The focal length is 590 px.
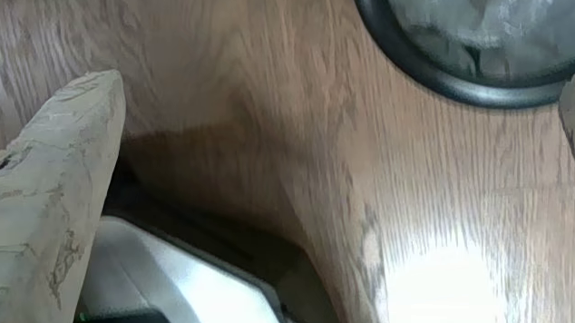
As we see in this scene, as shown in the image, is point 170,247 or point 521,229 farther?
point 521,229

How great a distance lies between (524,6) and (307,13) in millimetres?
369

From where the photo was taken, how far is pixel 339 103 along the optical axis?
0.727 meters

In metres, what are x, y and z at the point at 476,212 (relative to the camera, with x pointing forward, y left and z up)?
(0.747, -0.242, -0.065)

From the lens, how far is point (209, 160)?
77.2 centimetres

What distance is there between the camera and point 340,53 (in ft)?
2.318

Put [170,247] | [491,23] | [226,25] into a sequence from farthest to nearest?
[226,25] > [170,247] > [491,23]

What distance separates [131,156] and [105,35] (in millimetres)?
162

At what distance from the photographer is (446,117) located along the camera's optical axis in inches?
28.11

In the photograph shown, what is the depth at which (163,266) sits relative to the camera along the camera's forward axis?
1.768ft

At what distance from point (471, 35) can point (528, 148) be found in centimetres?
38.6

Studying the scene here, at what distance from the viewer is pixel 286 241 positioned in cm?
78.1

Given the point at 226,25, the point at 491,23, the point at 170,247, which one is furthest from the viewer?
the point at 226,25

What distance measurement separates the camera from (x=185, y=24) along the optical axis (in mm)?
716

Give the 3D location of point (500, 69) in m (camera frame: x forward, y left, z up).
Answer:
(0.379, -0.140, 0.061)

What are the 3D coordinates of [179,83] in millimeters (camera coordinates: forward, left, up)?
(742, 138, 99)

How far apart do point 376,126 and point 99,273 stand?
37.0cm

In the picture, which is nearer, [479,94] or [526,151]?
[479,94]

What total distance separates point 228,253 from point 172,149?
0.235 metres

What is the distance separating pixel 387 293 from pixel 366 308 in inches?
1.44

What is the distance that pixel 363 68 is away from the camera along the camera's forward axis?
0.709 metres

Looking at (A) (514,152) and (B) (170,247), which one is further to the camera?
(A) (514,152)

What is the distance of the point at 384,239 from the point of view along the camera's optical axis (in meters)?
0.776
